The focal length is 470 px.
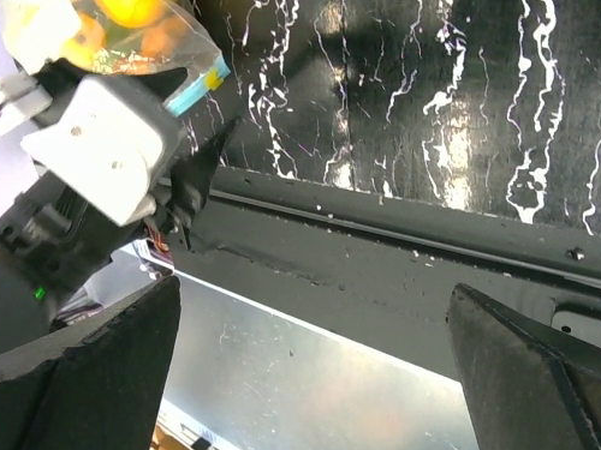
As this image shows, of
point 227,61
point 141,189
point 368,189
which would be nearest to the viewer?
point 141,189

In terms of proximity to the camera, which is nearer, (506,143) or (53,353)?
(53,353)

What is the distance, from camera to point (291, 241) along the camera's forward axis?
1.532 feet

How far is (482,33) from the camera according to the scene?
27.8 centimetres

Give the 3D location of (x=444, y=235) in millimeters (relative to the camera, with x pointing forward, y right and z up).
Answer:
(360, 111, -8)

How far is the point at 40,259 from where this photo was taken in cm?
24.2

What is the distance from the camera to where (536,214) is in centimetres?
30.3

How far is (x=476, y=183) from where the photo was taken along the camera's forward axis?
1.052 ft

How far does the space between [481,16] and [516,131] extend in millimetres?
73

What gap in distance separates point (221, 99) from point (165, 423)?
75.0cm

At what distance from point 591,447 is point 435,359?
35.7cm

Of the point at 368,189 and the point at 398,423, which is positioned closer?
the point at 368,189

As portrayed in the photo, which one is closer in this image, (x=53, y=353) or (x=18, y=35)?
(x=53, y=353)

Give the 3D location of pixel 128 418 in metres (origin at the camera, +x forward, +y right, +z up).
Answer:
(0.105, -0.038, -0.043)

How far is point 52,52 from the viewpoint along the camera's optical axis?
37.9 cm

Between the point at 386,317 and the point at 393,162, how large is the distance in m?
0.15

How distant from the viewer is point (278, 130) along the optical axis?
419 millimetres

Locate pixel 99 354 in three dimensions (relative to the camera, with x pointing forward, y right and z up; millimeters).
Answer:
(93, -40, -26)

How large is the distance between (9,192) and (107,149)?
745mm

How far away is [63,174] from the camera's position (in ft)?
0.63

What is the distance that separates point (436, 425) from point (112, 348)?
418 millimetres

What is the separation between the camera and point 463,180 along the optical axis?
1.071 ft

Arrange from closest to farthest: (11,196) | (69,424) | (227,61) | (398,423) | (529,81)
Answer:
1. (69,424)
2. (529,81)
3. (227,61)
4. (398,423)
5. (11,196)
